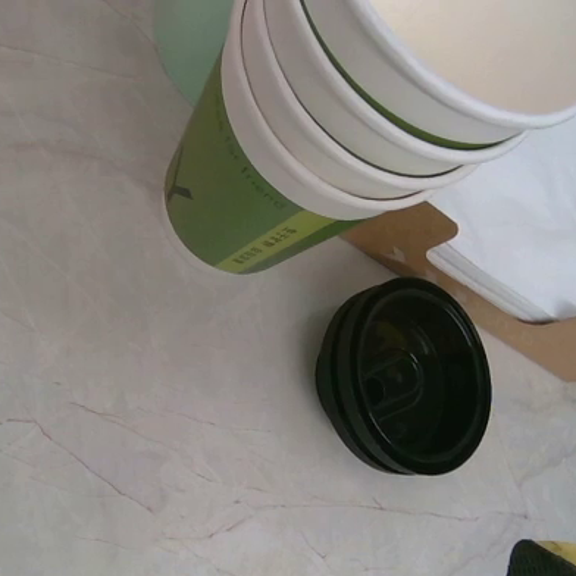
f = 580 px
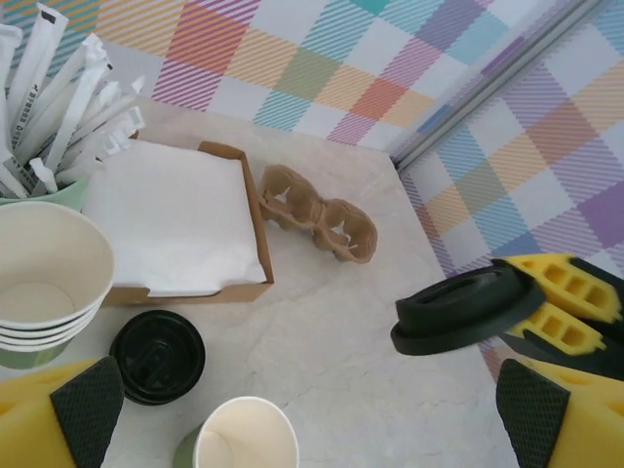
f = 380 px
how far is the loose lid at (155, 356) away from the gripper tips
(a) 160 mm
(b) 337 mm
b

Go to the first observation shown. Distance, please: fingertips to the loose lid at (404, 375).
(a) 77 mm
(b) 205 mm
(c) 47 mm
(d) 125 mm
b

